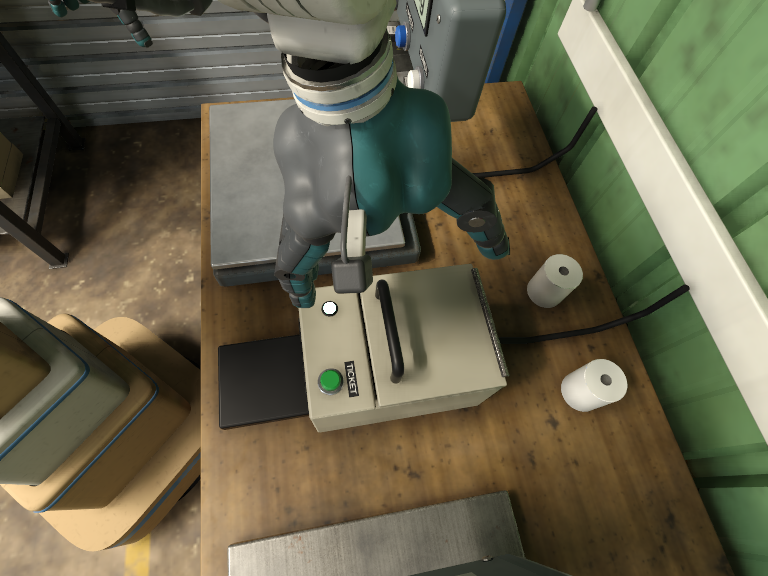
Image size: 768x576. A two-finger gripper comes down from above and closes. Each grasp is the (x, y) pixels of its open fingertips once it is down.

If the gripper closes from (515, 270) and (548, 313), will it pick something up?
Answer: No

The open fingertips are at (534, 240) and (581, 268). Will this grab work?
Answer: No

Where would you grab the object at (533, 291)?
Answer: [[534, 264], [575, 297]]

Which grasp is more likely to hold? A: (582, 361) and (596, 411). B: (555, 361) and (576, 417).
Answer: A

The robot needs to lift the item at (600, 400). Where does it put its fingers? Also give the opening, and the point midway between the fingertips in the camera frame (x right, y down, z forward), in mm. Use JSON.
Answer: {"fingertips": [[578, 359], [610, 412]], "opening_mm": 81, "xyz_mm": [301, 140, 626]}

